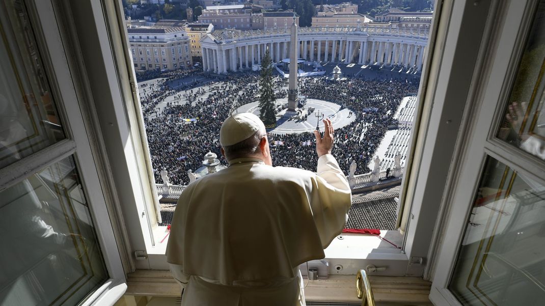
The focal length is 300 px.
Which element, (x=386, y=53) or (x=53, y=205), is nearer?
(x=53, y=205)

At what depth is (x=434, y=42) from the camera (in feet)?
3.45

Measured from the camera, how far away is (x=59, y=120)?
889 millimetres

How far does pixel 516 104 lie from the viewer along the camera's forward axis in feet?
2.59

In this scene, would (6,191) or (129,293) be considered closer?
(6,191)

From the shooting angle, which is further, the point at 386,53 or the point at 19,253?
the point at 386,53

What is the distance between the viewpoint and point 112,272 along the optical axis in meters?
1.19

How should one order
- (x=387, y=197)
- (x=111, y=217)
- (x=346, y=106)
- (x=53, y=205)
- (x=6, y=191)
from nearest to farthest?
(x=6, y=191) < (x=53, y=205) < (x=111, y=217) < (x=387, y=197) < (x=346, y=106)

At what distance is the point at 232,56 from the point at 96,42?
224 cm

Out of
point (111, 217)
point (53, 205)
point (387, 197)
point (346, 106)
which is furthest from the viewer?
point (346, 106)

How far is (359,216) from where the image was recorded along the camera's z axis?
1.87 meters

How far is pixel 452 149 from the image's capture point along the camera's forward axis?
3.50ft

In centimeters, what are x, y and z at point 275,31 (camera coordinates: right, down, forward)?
(3, -116, 290)

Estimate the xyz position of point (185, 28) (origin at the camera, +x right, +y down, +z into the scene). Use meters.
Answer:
(-0.51, -0.73, 1.78)

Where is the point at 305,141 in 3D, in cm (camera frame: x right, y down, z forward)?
(31, -11, 280)

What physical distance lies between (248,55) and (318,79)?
138cm

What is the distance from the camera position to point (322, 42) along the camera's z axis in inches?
144

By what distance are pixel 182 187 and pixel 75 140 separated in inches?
42.3

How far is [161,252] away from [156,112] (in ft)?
3.98

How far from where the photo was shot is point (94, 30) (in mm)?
935

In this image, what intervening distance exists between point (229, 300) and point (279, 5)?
1815 mm

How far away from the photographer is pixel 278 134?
9.74 ft

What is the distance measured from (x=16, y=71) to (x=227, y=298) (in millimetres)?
790
